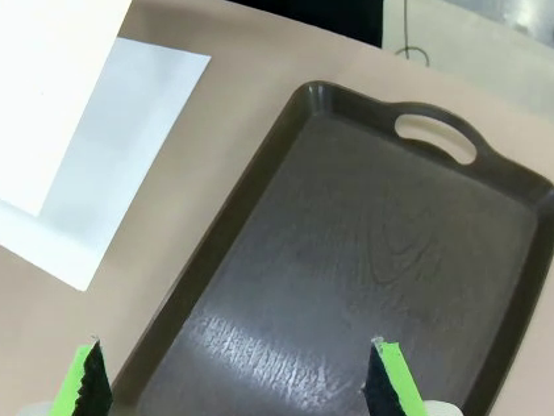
**Question:** What's the camera's distance to the point at 38,310?
**Answer:** Approximately 17.2 in.

**Question:** Could you estimate how far the point at 44,392 is from the camera?
**Answer:** Approximately 16.0 in.

**Question:** Estimate how far the point at 380,286 lies from the point at 436,282 in the physical scene.
**Answer:** About 2.0 in.

**Question:** distance from camera to the point at 528,65?
**Answer:** The depth is 61.0 in.

**Question:** Work out how far the point at 380,286 is from the camera's viewpoint.
**Answer:** 16.0 in or so.

**Question:** By how much does the camera's distance to the point at 187,182 exceed its distance to the point at 436,282?
**Answer:** The point at 187,182 is farther by 2.8 in.

